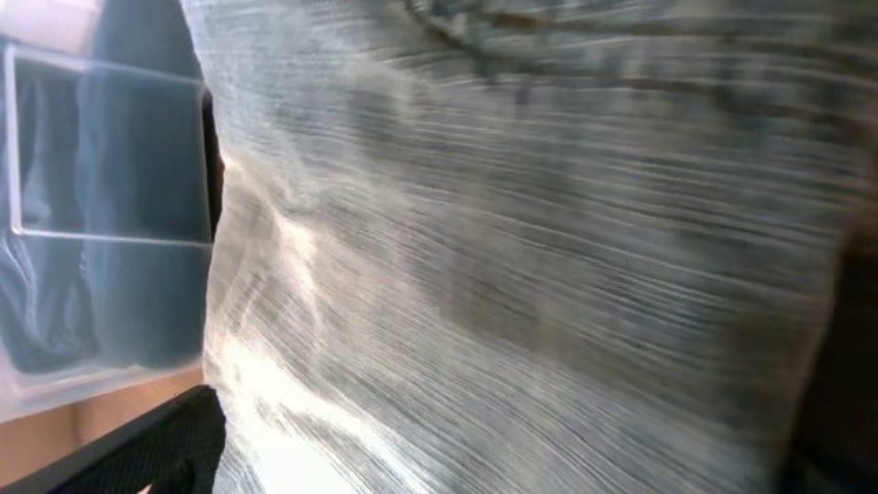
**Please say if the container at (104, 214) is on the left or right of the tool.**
Left

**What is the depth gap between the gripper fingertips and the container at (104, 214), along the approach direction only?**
0.143 meters

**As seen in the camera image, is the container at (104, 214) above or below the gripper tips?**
Above

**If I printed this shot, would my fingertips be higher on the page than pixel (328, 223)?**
No

